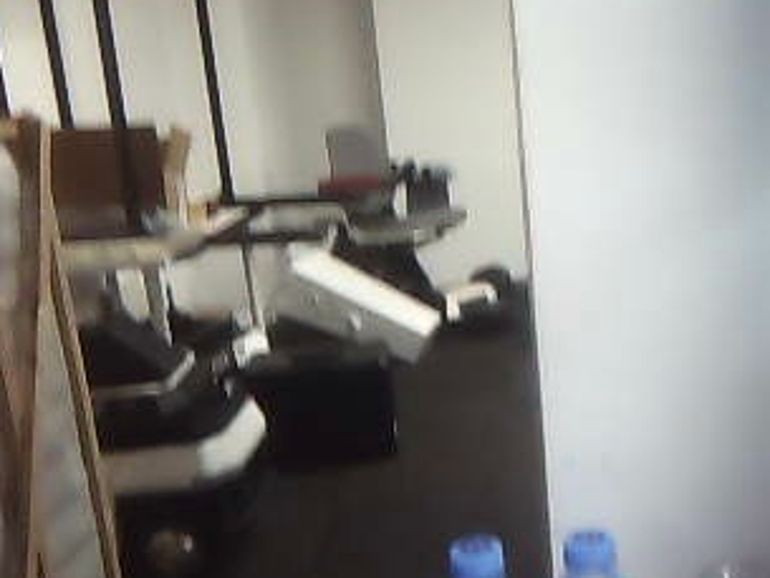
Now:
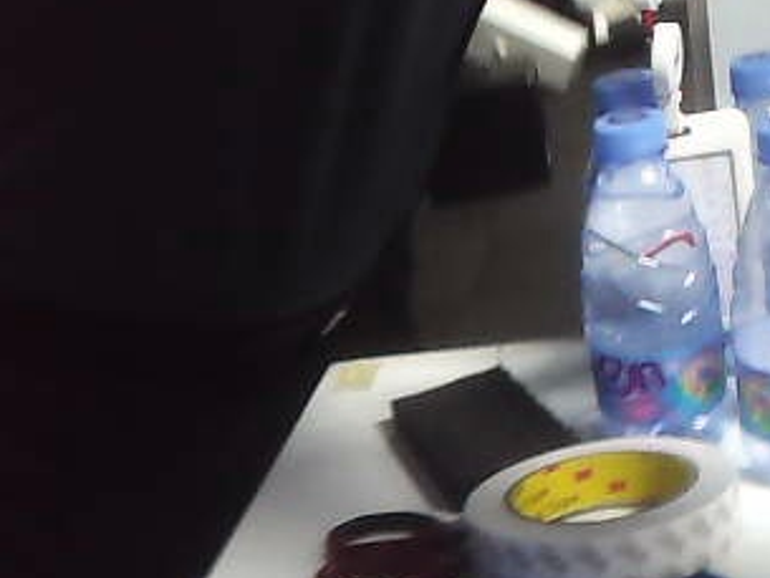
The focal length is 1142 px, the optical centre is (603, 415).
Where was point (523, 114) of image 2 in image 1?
[373, 392]
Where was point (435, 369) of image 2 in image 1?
out of view
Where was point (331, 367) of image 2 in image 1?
out of view
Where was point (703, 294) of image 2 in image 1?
out of view
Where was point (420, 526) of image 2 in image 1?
out of view
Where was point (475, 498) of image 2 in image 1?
out of view
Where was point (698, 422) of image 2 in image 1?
out of view
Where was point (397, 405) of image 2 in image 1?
out of view
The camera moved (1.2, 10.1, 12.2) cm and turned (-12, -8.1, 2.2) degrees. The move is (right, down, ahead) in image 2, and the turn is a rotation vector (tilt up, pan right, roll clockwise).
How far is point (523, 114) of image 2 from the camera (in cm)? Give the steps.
Match in image 1: (373, 392)
Lens distortion: small
With the camera's turn undone = (373, 392) rotated by (12, 8.1, -2.2) degrees = (529, 156)
Shift in y = 156 - 114 = 42 px
Pixels from centre = 156 - 415 = -259 px
Depth = (focal length · move down - pixels from centre · move ahead) / shift = (1142 · 10.1 - (-259) · 12.2) / 42 = (11534.2 - (-3159.8)) / 42 = 14694 / 42 = 349.9 cm
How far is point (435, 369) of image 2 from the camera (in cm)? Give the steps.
Match in image 1: out of view, so can't triangulate
Depth ≈ 66.3 cm
